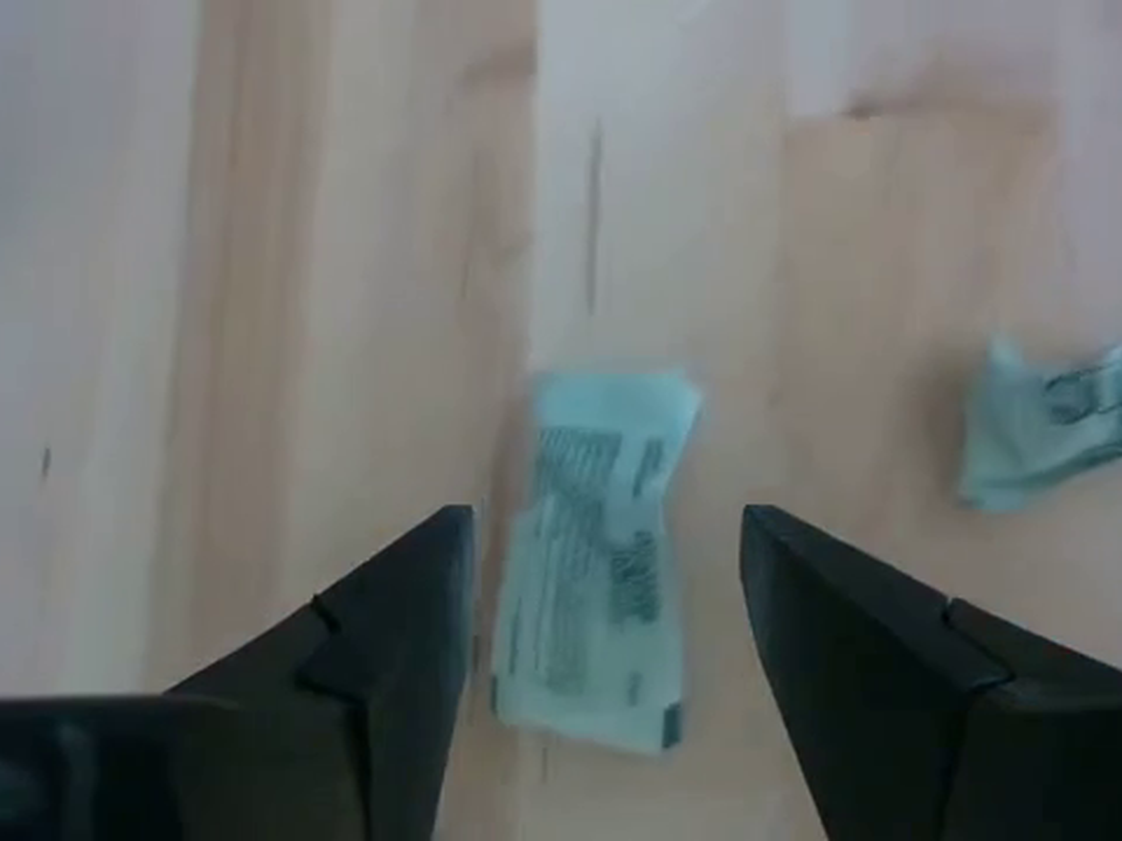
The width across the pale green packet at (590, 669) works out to 0.027 m.
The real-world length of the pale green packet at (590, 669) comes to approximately 0.058 m.
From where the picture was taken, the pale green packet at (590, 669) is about 0.116 m away.
